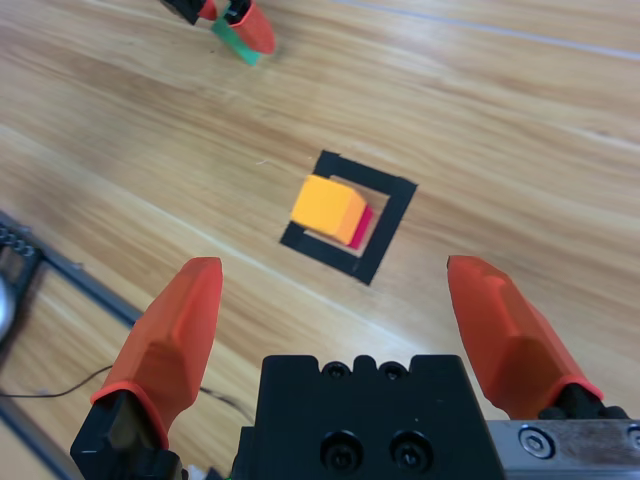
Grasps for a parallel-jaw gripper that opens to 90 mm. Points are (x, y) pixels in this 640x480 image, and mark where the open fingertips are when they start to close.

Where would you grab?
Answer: [[324, 251], [347, 177]]

